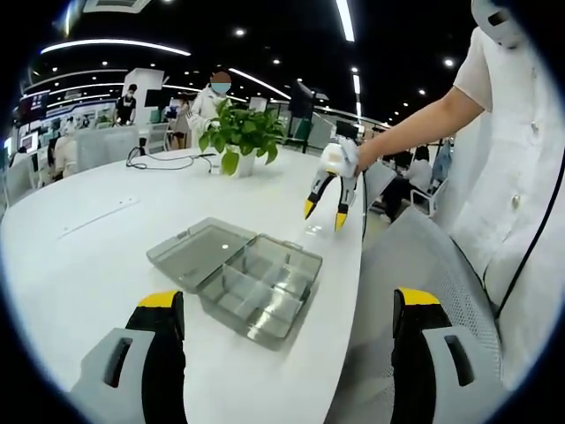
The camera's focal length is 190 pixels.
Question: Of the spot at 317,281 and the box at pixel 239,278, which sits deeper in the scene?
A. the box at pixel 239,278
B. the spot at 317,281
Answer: B.

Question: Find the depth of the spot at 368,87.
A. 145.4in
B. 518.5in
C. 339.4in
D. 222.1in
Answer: A.

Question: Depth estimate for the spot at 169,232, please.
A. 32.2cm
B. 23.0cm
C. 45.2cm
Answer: A.

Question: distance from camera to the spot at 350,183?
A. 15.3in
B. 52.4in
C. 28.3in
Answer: A.

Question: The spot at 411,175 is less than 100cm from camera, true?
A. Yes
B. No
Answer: B.

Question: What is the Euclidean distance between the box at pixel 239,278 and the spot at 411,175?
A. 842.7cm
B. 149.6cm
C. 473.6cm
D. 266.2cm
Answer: D.

